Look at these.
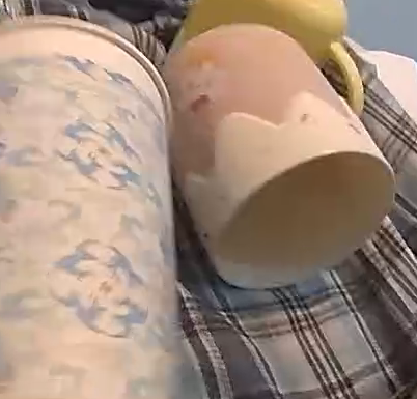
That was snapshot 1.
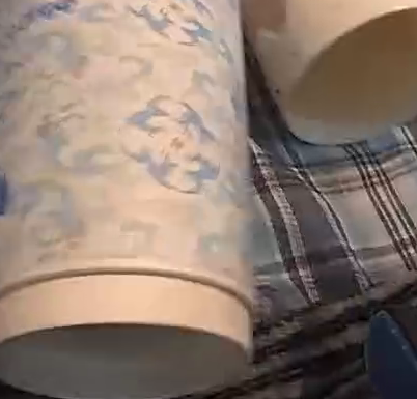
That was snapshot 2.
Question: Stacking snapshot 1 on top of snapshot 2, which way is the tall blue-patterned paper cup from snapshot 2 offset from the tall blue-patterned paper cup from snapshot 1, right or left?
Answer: right

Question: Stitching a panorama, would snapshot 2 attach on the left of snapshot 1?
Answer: yes

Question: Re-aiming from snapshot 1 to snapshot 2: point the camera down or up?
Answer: down

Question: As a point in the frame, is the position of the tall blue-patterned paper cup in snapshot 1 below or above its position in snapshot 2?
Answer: below

